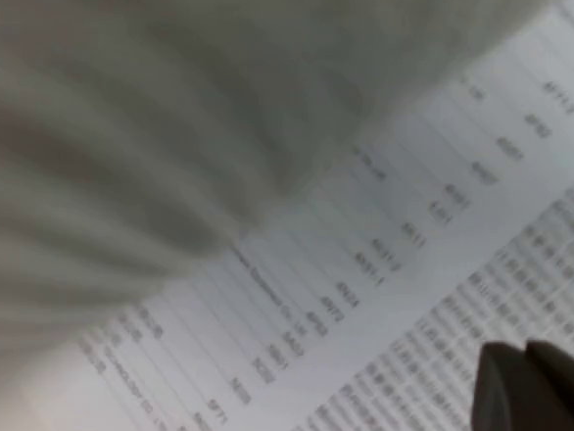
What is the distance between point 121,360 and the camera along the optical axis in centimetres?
18.6

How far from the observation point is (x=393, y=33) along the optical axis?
18.2 cm

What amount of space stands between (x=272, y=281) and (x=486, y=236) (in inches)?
2.45

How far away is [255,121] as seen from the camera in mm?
188

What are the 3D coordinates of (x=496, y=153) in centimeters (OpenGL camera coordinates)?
(5.9, 1.8, -16.9)

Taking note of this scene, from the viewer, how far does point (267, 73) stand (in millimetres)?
189

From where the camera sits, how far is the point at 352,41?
18.5 cm

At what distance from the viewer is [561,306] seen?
15.9 cm

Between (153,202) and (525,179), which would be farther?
(153,202)

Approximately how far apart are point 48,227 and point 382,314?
113 millimetres

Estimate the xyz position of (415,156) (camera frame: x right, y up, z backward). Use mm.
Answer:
(38, 17, -174)

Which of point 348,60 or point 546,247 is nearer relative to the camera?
point 546,247

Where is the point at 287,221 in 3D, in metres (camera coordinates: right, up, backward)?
(0.000, -0.002, -0.180)

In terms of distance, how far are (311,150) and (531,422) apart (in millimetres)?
112

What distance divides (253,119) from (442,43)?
6.1 centimetres

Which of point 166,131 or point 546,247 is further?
point 166,131

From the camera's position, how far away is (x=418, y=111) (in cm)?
17.6

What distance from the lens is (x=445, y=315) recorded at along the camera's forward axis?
165 millimetres

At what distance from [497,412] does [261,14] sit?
0.141 metres

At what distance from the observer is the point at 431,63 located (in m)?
0.178

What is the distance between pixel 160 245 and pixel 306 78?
2.75 inches
